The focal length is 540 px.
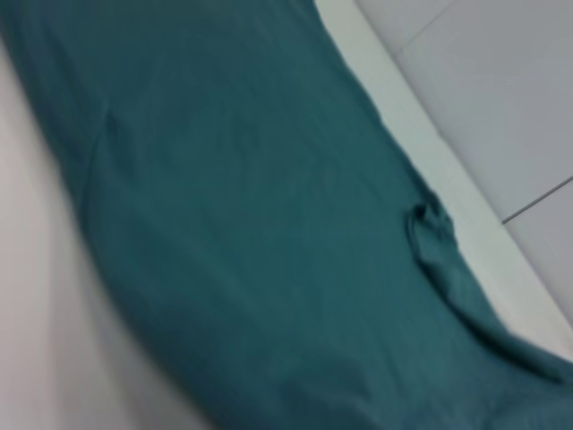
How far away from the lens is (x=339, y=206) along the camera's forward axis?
1.461 ft

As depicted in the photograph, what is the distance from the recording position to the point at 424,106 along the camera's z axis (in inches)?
39.45

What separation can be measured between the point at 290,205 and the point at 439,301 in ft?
0.611

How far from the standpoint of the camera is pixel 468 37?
96.7 centimetres

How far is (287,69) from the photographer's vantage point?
21.66 inches

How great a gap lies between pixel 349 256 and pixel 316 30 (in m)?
0.422

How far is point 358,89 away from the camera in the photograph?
693mm

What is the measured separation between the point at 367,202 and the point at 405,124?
1.169 ft

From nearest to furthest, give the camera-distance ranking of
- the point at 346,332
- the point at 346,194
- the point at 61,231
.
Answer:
the point at 61,231
the point at 346,332
the point at 346,194

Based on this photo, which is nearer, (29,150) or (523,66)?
(29,150)

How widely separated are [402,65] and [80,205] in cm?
89.5

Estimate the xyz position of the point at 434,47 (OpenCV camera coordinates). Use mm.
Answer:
(282, -314, 1004)

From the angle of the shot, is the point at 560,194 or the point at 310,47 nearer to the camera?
the point at 310,47

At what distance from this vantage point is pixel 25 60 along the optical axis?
0.281m

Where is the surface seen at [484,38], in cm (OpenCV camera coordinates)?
(35.2, -31.0, 94.8)

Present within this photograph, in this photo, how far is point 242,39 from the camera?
505 millimetres

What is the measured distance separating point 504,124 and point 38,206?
841 mm

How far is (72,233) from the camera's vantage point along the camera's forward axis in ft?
0.815

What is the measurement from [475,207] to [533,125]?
18.1 cm

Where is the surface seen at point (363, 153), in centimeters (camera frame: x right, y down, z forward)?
(8.7, -6.8, 56.9)

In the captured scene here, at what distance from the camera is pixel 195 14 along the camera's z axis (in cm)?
46.0

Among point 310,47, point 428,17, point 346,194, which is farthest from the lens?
point 428,17

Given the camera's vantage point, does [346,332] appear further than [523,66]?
No
